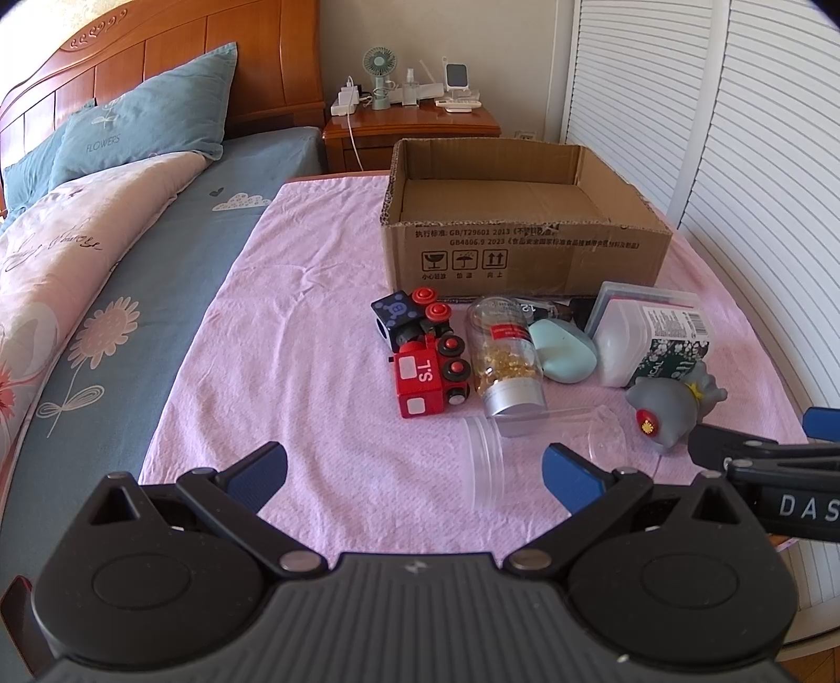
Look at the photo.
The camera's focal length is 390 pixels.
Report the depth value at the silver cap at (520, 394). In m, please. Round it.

0.22 m

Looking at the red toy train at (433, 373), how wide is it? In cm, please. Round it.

5 cm

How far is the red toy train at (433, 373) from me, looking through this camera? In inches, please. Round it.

10 in

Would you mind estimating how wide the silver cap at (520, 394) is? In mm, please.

22 mm

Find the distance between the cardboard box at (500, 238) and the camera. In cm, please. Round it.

29 cm

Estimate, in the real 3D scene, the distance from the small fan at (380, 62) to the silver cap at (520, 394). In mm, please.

1153 mm

